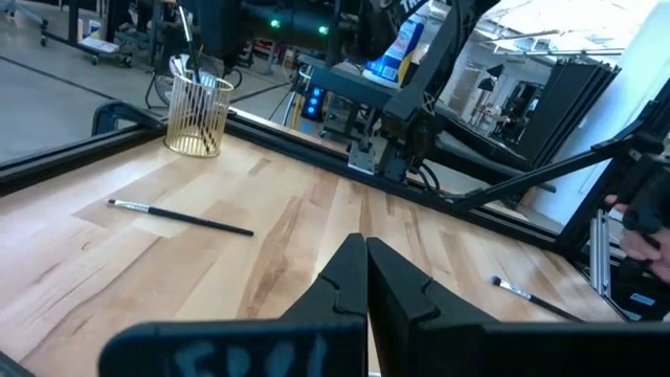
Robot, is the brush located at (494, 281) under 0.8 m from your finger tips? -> Yes
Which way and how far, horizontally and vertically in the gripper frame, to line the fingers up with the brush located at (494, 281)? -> Right 0.198 m; down 0.210 m
